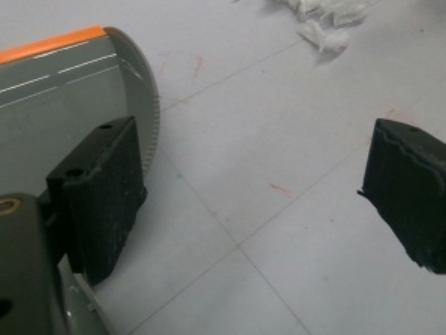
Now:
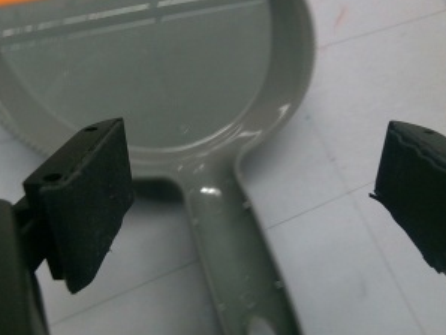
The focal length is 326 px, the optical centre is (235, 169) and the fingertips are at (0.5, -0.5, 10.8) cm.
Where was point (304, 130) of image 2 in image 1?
[177, 191]
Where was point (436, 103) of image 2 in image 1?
[309, 129]
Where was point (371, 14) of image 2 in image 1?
[228, 58]
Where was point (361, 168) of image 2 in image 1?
[246, 216]
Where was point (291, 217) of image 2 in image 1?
[177, 293]
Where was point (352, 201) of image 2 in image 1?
[243, 254]
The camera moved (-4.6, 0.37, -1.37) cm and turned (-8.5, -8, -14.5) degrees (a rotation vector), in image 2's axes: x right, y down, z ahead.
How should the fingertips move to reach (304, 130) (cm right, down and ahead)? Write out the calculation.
In image 1: (177, 191)
Lens distortion: small
Corrected for the turn = (177, 191) rotated by (8.5, 8, 14.5) degrees = (225, 134)
Shift in x = 225 - 304 = -79 px
Pixels from centre = 225 - 235 = -10 px
Depth = (focal length × move right - pixels from centre × move ahead) / shift = (326 × (-4.6) - (-10) × (-1.37)) / (-79) = (-1499.6 - 13.7) / (-79) = -1513.3 / (-79) = 19.2 cm
Right of the camera = (x - centre x) × depth / focal length = (304 - 235) × 19.2 / 326 = 4.1 cm
Down from the camera = (y - centre y) × depth / focal length = (130 - 169) × 19.2 / 326 = -2.3 cm
From the fingertips = (right, down, depth) - fingertips = (4.1, -2.3, 19.2) - (0.5, -0.5, 10.8) = (3.6, -1.8, 8.4) cm
Between the fingers? no
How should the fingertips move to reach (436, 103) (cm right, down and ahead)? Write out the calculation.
In image 1: (309, 129)
Lens distortion: small
Corrected for the turn = (309, 129) rotated by (8.5, 8, 14.5) degrees = (376, 104)
Shift in x = 376 - 436 = -60 px
Pixels from centre = 376 - 235 = 141 px
Depth = (focal length × move right - pixels from centre × move ahead) / shift = (326 × (-4.6) - 141 × (-1.37)) / (-60) = (-1499.6 - (-193.17)) / (-60) = -1306.43 / (-60) = 21.8 cm
Right of the camera ≈ 13.6 cm
Down from the camera ≈ -4.4 cm
From the fingertips = (right, down, depth) - fingertips = (13.6, -4.4, 21.8) - (0.5, -0.5, 10.8) = (13.1, -3.9, 11.0) cm
Between the fingers? no
